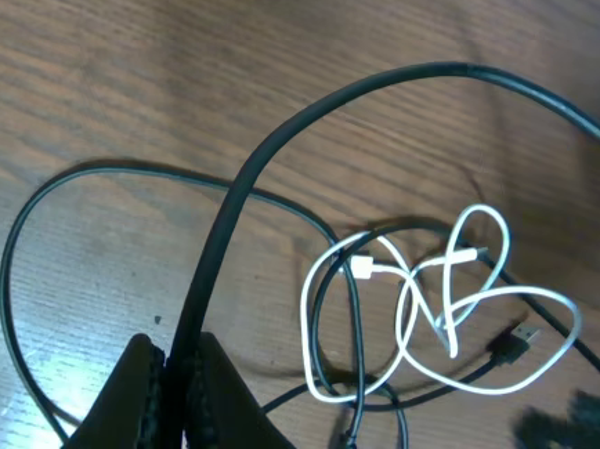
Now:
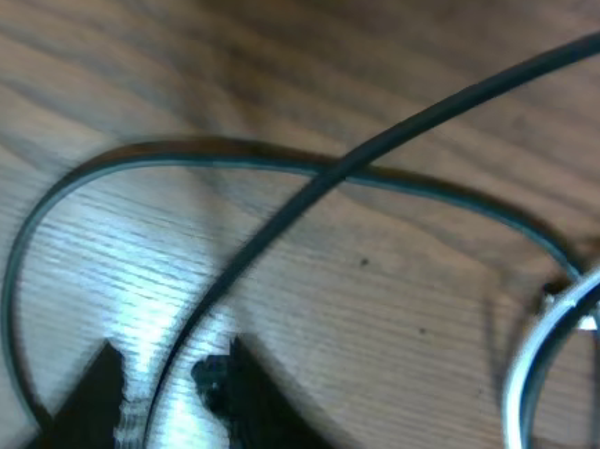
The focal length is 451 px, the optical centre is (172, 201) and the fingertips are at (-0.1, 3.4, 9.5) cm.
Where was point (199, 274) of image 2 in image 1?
[124, 248]
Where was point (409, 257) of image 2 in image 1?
[243, 232]
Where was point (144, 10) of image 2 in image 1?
[91, 95]
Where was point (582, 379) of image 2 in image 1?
[344, 301]
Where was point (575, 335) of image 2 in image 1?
[338, 274]
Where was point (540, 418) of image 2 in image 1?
[323, 327]
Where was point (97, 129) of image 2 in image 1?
[64, 159]
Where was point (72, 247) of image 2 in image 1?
[44, 233]
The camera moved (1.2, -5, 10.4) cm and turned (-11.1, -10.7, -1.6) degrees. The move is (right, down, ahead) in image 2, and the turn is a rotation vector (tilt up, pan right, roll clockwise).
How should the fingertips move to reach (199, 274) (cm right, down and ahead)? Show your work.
Match in image 1: (124, 248)
Lens distortion: small
Corrected for the turn = (124, 248) rotated by (11.1, 10.7, 1.6) degrees = (209, 160)
Shift in y = 160 - 274 = -114 px
Pixels from centre = 160 - 201 = -41 px
Depth = (focal length * move down - pixels from centre * move ahead) / shift = (451 * (-5) - (-41) * 10.4) / (-114) = (-2255 - (-426.4)) / (-114) = -1828.6 / (-114) = 16.0 cm
Right of the camera = (x - centre x) * depth / focal length = (199 - 172) * 16.0 / 451 = 1.0 cm
Down from the camera = (y - centre y) * depth / focal length = (274 - 201) * 16.0 / 451 = 2.6 cm
From the fingertips = (right, down, depth) - fingertips = (1.0, 2.6, 16.0) - (-0.1, 3.4, 9.5) = (1.1, -0.8, 6.5) cm
Is that point where the fingertips would close? no
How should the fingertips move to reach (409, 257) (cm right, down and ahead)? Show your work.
Match in image 1: (243, 232)
Lens distortion: small
Corrected for the turn = (243, 232) rotated by (11.1, 10.7, 1.6) degrees = (334, 147)
Shift in y = 147 - 257 = -110 px
Pixels from centre = 147 - 201 = -54 px
Depth = (focal length * move down - pixels from centre * move ahead) / shift = (451 * (-5) - (-54) * 10.4) / (-110) = (-2255 - (-561.6)) / (-110) = -1693.4 / (-110) = 15.4 cm
Right of the camera = (x - centre x) * depth / focal length = (409 - 172) * 15.4 / 451 = 8.1 cm
Down from the camera = (y - centre y) * depth / focal length = (257 - 201) * 15.4 / 451 = 1.9 cm
From the fingertips = (right, down, depth) - fingertips = (8.1, 1.9, 15.4) - (-0.1, 3.4, 9.5) = (8.2, -1.5, 5.9) cm
Is that point where the fingertips would close? no
